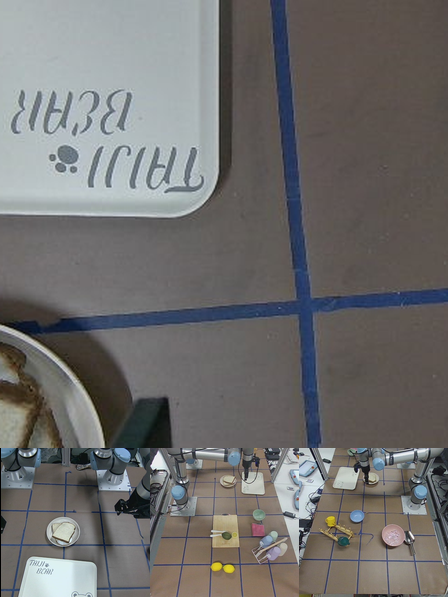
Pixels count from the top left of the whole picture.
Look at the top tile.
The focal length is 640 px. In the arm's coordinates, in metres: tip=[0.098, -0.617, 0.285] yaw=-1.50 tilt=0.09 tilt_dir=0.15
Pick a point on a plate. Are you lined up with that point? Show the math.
Plate: at (79, 393)
Spot straight below the gripper: (336, 249)
Gap right in the image ≈ -0.186 m
Gap up in the image ≈ -0.100 m
Image right, in the arm's axes = (cos(yaw), sin(yaw)) = (cos(-1.50), sin(-1.50)) = (0.071, -0.997)
Image up, in the arm's axes = (-sin(yaw), cos(yaw)) = (0.997, 0.071)
Move = gap right * image right + gap up * image up = -0.186 * (0.071, -0.997) + (-0.100) * (0.997, 0.071) = (-0.113, 0.178) m
New position = tip + move = (0.098, -0.617) + (-0.113, 0.178) = (-0.015, -0.439) m
Distance to move = sqrt((-0.113)^2 + 0.178^2) = 0.211 m
Lined up (within 0.02 m)? 0.211 >= 0.02, so no
